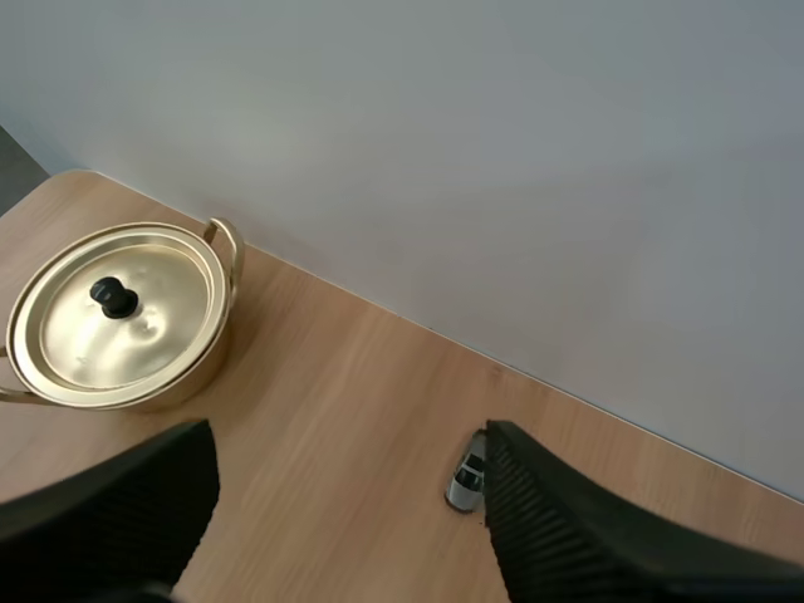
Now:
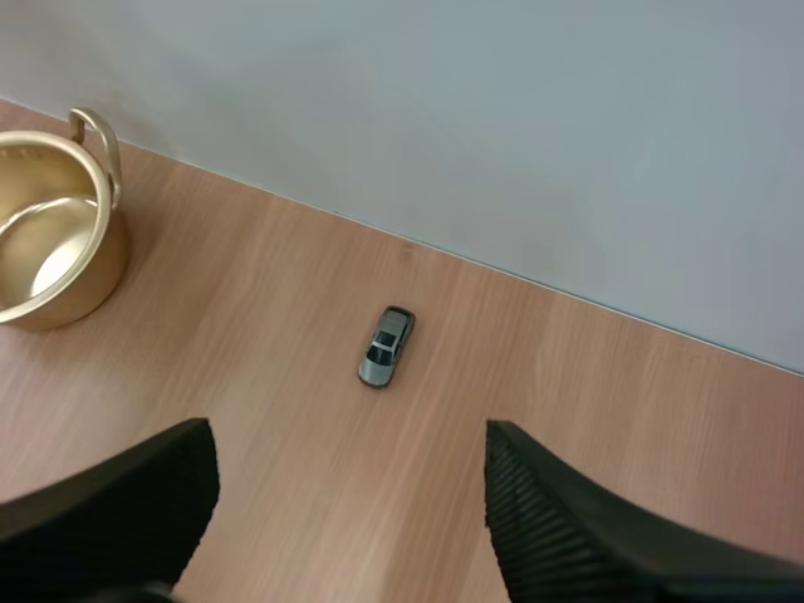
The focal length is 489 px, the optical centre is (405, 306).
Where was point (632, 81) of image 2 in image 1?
[780, 277]
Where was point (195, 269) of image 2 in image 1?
[291, 368]
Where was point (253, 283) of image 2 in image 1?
[345, 388]
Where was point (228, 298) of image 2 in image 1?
[320, 400]
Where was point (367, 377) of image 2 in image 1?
[452, 499]
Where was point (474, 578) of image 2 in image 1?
out of view
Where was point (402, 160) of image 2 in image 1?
[518, 299]
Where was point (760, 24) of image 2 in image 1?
out of view
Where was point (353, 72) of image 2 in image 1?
[496, 227]
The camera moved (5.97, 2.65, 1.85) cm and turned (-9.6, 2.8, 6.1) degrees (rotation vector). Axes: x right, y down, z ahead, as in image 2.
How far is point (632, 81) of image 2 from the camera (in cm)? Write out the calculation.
Same point in image 1: (780, 277)
Lens distortion: small
Corrected for the turn = (780, 277) rotated by (9.6, -2.8, -6.1) degrees = (745, 157)
Parallax in x = 745 − 632 = 113 px
Pixels from centre = 745 − 405 = 340 px
Depth = (focal length × move right − pixels from centre × move ahead) ÷ parallax = (489 × 5.97 − 340 × 1.85) ÷ 113 = (2919.33 − 629) ÷ 113 = 2290.33 ÷ 113 = 20.3 cm
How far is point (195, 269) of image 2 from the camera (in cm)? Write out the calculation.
Same point in image 1: (291, 368)
Lens distortion: small
Corrected for the turn = (291, 368) rotated by (9.6, -2.8, -6.1) degrees = (270, 299)
Parallax in x = 270 − 195 = 75 px
Pixels from centre = 270 − 405 = -135 px
Depth = (focal length × move right − pixels from centre × move ahead) ÷ parallax = (489 × 5.97 − (-135) × 1.85) ÷ 75 = (2919.33 − (-249.75)) ÷ 75 = 3169.08 ÷ 75 = 42.3 cm
